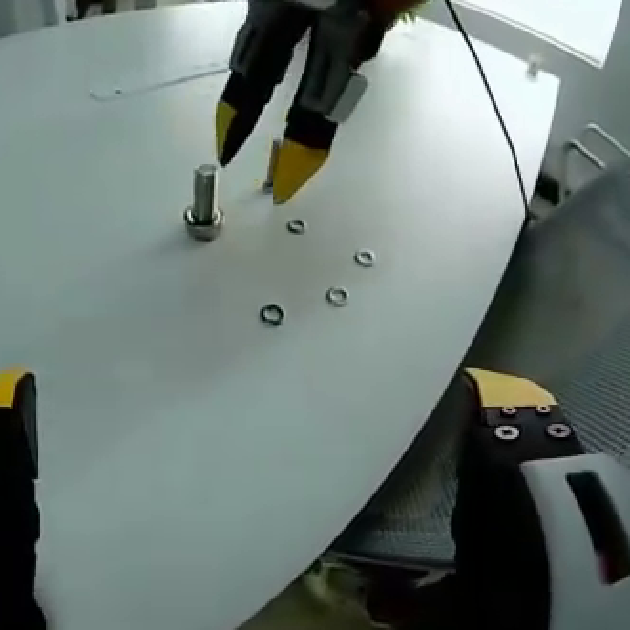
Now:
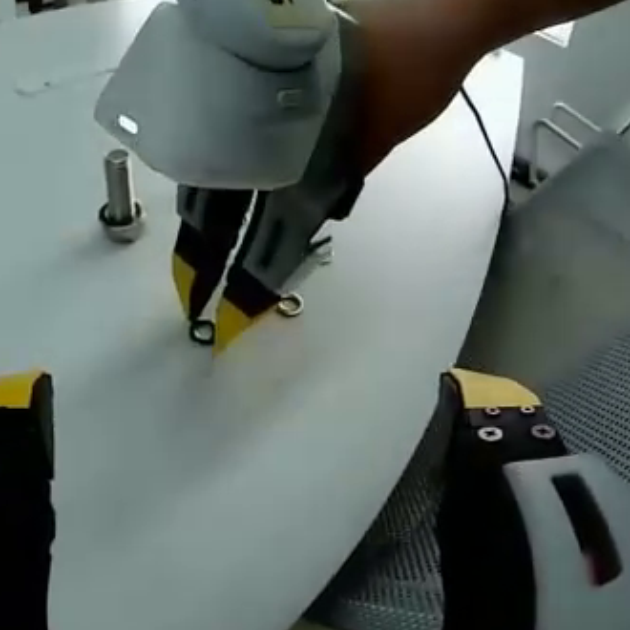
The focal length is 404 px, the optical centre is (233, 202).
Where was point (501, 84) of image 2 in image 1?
[535, 107]
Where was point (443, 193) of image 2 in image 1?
[471, 211]
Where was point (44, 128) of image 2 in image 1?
[121, 134]
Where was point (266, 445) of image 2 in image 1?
[318, 404]
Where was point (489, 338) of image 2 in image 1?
[501, 341]
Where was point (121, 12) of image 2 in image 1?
[177, 20]
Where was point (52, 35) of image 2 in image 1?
[114, 40]
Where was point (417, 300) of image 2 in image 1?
[441, 300]
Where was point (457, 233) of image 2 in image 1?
[479, 247]
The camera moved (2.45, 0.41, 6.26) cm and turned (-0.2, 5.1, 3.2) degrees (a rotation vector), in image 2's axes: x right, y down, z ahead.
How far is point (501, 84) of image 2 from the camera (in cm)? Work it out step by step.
Match in image 1: (535, 107)
Lens distortion: too large to triangulate
Depth by eye ~ 87.9 cm
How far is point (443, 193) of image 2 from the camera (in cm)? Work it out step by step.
Match in image 1: (471, 211)
Lens distortion: too large to triangulate
Depth by eye ~ 39.0 cm
